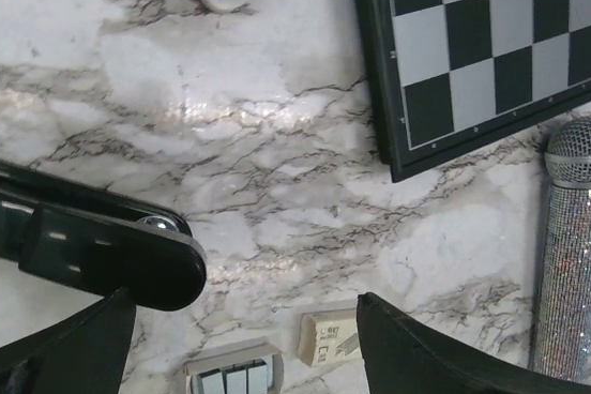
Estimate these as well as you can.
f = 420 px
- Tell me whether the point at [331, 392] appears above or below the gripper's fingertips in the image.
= below
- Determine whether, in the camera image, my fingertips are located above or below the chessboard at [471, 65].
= below
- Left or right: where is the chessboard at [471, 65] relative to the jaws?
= right
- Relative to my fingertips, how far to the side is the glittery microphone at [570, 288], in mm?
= right 254
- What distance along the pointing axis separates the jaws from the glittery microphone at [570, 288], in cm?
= 10.8
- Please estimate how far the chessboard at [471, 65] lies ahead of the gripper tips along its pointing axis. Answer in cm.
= 16.0
